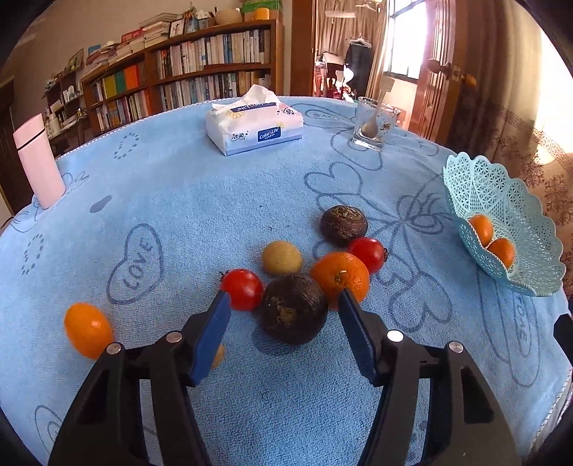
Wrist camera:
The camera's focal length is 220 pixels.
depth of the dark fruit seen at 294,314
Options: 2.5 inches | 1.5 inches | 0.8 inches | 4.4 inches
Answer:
4.4 inches
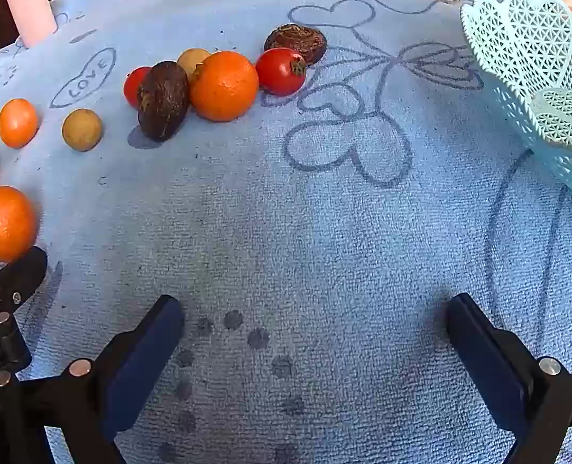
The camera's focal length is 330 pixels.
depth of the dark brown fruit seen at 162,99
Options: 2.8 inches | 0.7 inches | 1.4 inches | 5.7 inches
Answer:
5.7 inches
